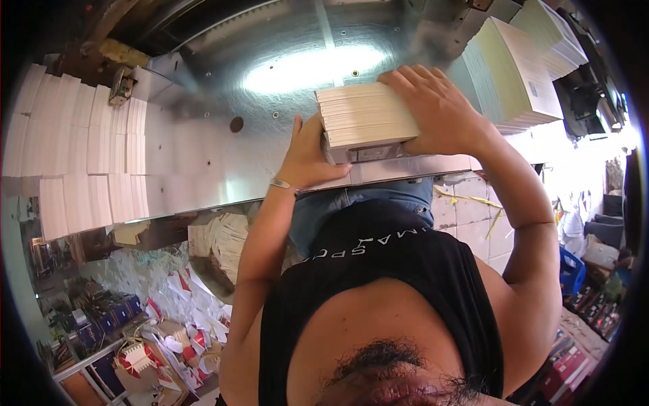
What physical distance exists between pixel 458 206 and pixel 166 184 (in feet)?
4.67

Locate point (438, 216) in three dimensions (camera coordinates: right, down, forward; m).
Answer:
(0.702, 0.075, 1.093)

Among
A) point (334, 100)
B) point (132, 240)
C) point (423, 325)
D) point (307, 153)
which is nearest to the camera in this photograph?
point (423, 325)

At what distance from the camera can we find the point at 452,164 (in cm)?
38.0

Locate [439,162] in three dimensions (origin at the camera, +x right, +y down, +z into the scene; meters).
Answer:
(0.257, -0.087, 0.386)

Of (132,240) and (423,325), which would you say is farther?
(132,240)

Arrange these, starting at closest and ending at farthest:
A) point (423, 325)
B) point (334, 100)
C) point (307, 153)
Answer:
point (423, 325) < point (334, 100) < point (307, 153)

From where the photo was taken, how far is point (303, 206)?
1.852 ft

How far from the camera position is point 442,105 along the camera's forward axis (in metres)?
0.20

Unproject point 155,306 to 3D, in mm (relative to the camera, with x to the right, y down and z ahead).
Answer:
(-1551, 979, 1345)

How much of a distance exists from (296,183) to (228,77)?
1.179ft

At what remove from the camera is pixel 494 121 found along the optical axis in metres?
0.30

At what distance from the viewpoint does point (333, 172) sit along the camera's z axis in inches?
14.75

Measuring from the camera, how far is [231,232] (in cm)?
74.7

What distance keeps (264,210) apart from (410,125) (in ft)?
0.93

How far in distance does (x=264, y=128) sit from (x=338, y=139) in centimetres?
23.6

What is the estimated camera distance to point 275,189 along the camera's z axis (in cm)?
38.3

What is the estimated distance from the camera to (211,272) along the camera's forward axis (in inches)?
30.84

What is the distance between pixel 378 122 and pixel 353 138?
1.55 inches

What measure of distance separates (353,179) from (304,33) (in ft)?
1.25

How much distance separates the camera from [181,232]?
32.25 inches

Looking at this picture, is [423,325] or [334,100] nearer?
[423,325]
